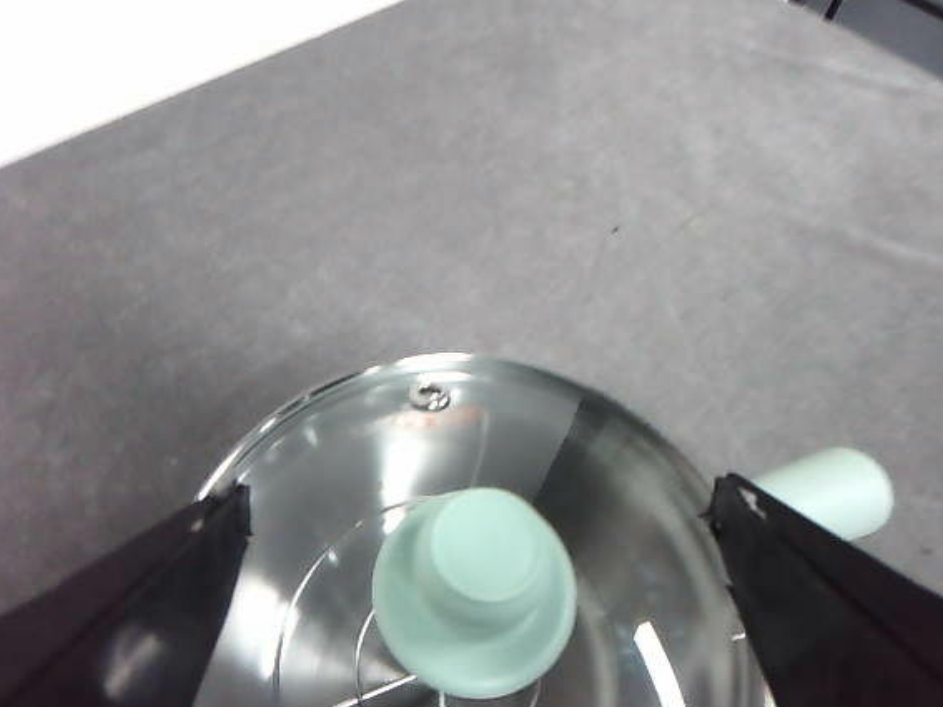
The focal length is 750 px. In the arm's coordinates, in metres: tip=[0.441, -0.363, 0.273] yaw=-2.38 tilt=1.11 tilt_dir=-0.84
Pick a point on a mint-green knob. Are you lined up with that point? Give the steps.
Mint-green knob: at (474, 591)
Spot straight below the gripper: (470, 641)
Offset right in the picture ~ 0.001 m
Offset up in the picture ~ 0.006 m
Picture right, in the arm's axes = (cos(yaw), sin(yaw)) = (cos(-2.38), sin(-2.38)) = (-0.724, -0.690)
Picture up, in the arm's axes = (-sin(yaw), cos(yaw)) = (0.690, -0.724)
Move = offset right * picture right + offset up * picture up = 0.001 * (-0.724, -0.690) + 0.006 * (0.690, -0.724) = (0.003, -0.005) m
Goal = tip + move = (0.441, -0.363) + (0.003, -0.005) = (0.444, -0.368) m
Length of the move = sqrt(0.003**2 + (-0.005)**2) = 0.006 m
Lined up (within 0.02 m)? 0.006 < 0.02, so yes
